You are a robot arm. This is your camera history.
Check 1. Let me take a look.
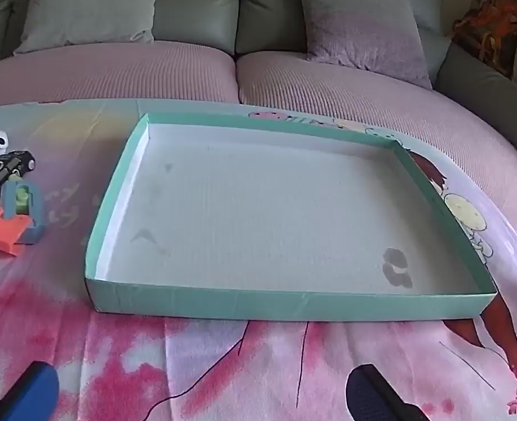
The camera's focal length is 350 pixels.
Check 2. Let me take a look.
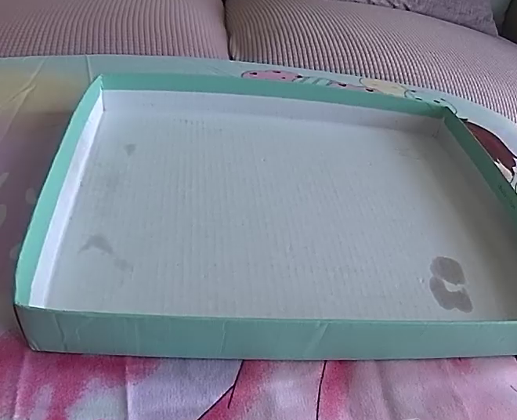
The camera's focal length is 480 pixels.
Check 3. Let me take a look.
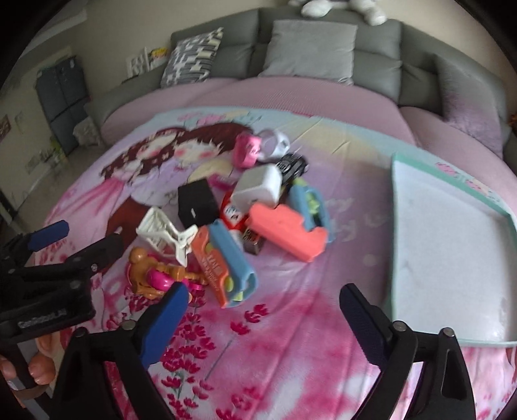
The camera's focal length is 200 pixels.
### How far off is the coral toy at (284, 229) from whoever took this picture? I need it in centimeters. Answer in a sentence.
The coral toy at (284, 229) sits about 16.1 centimeters away.

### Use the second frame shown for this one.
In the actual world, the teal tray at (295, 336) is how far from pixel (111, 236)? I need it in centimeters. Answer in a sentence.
I get 11.7 centimeters.

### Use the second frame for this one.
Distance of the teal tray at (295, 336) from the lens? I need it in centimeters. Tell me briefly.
19.5 centimeters, roughly.

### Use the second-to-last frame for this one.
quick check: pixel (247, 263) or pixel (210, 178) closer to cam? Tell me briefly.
Pixel (247, 263), it seems.

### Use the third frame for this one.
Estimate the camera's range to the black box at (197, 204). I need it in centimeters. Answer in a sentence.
That's 19.2 centimeters.

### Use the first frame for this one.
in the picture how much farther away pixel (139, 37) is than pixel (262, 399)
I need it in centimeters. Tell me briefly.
66.1 centimeters, approximately.

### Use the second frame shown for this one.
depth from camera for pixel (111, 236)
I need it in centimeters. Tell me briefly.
25.1 centimeters from the camera.

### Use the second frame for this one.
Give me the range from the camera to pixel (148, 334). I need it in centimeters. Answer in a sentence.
I'd estimate 18.6 centimeters.

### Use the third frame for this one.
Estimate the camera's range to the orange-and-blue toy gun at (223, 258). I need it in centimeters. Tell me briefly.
15.1 centimeters.

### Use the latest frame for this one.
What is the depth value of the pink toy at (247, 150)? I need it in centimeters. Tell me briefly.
23.7 centimeters from the camera.

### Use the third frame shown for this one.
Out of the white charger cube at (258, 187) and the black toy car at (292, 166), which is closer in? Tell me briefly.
The white charger cube, it seems.

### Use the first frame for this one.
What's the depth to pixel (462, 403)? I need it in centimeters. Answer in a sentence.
Pixel (462, 403) sits about 17.4 centimeters away.

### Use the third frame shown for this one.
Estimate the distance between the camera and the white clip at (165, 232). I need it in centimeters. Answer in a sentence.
It's about 14.9 centimeters away.

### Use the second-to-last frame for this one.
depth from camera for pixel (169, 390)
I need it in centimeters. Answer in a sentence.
That's 18.5 centimeters.

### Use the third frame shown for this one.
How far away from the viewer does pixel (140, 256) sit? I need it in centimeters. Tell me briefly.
About 14.7 centimeters from the camera.

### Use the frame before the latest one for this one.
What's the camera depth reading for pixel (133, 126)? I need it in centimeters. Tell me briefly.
34.6 centimeters from the camera.

